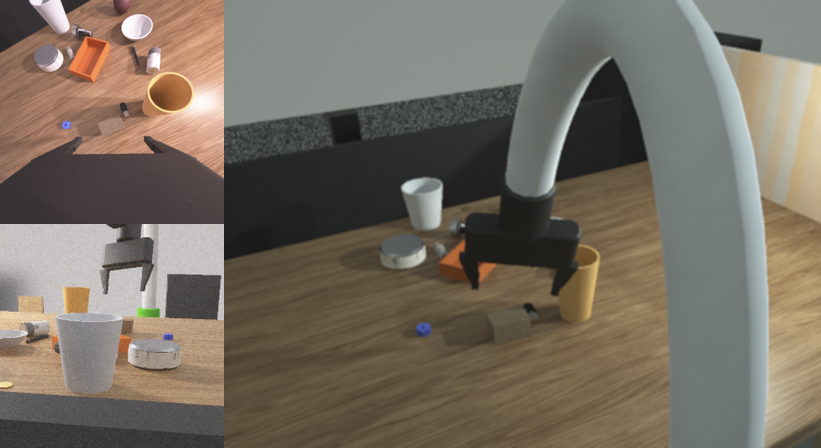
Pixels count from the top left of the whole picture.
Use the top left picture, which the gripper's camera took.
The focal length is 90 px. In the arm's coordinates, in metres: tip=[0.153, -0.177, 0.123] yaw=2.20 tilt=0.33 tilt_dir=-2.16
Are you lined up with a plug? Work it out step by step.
Plug: pixel (124, 109)
Going straight down, the gripper lands at: (117, 136)
Gap right in the image ≈ 0.021 m
Gap up in the image ≈ 0.070 m
Image right, in the arm's axes = (cos(yaw), sin(yaw)) = (cos(2.20), sin(2.20)) = (-0.589, 0.808)
Image up, in the arm's axes = (-sin(yaw), cos(yaw)) = (-0.808, -0.589)
Move = gap right × image right + gap up × image up = 0.021 × (-0.589, 0.808) + 0.070 × (-0.808, -0.589) = (-0.069, -0.024) m
Goal = tip + move = (0.153, -0.177) + (-0.069, -0.024) = (0.084, -0.201) m
Distance to move = √((-0.069)² + (-0.024)²) = 0.073 m
Lined up (within 0.02 m)? 0.073 ≥ 0.02, so no
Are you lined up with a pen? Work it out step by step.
Pen: pixel (135, 56)
Going straight down, the gripper lands at: (117, 136)
Gap right in the image ≈ 0.063 m
Gap up in the image ≈ 0.235 m
Image right, in the arm's axes = (cos(yaw), sin(yaw)) = (cos(2.20), sin(2.20)) = (-0.589, 0.808)
Image up, in the arm's axes = (-sin(yaw), cos(yaw)) = (-0.808, -0.589)
Move = gap right × image right + gap up × image up = 0.063 × (-0.589, 0.808) + 0.235 × (-0.808, -0.589) = (-0.227, -0.088) m
Goal = tip + move = (0.153, -0.177) + (-0.227, -0.088) = (-0.074, -0.265) m
Distance to move = √((-0.227)² + (-0.088)²) = 0.243 m
Lined up (within 0.02 m)? 0.243 ≥ 0.02, so no
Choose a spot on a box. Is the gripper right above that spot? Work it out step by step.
Box: pixel (111, 125)
Going straight down, the gripper lands at: (117, 136)
Gap right in the image ≈ -0.013 m
Gap up in the image ≈ 0.027 m
Image right, in the arm's axes = (cos(yaw), sin(yaw)) = (cos(2.20), sin(2.20)) = (-0.589, 0.808)
Image up, in the arm's axes = (-sin(yaw), cos(yaw)) = (-0.808, -0.589)
Move = gap right × image right + gap up × image up = -0.013 × (-0.589, 0.808) + 0.027 × (-0.808, -0.589) = (-0.014, -0.026) m
Goal = tip + move = (0.153, -0.177) + (-0.014, -0.026) = (0.139, -0.203) m
Distance to move = √((-0.014)² + (-0.026)²) = 0.030 m
Lined up (within 0.02 m)? 0.030 ≥ 0.02, so no
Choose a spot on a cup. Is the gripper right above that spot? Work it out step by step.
Cup: pixel (167, 95)
Going straight down, the gripper lands at: (117, 136)
Gap right in the image ≈ 0.118 m
Gap up in the image ≈ 0.089 m
Image right, in the arm's axes = (cos(yaw), sin(yaw)) = (cos(2.20), sin(2.20)) = (-0.589, 0.808)
Image up, in the arm's axes = (-sin(yaw), cos(yaw)) = (-0.808, -0.589)
Move = gap right × image right + gap up × image up = 0.118 × (-0.589, 0.808) + 0.089 × (-0.808, -0.589) = (-0.141, 0.043) m
Goal = tip + move = (0.153, -0.177) + (-0.141, 0.043) = (0.012, -0.134) m
Distance to move = √((-0.141)² + 0.043²) = 0.147 m
Lined up (within 0.02 m)? 0.147 ≥ 0.02, so no
